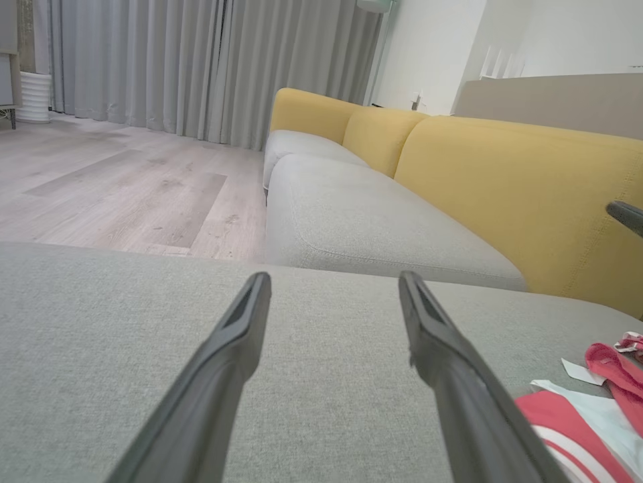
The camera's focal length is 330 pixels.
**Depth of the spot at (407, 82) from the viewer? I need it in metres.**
That's 2.498m.

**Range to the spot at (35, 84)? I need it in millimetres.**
About 2402mm.

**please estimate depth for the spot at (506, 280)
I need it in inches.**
The camera is 28.5in from the spot at (506, 280).

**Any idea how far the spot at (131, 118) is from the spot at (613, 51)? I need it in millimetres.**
Somewhere around 3667mm.

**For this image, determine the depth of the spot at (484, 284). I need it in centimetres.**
71.4cm, roughly.

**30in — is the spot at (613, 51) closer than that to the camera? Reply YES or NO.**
NO.

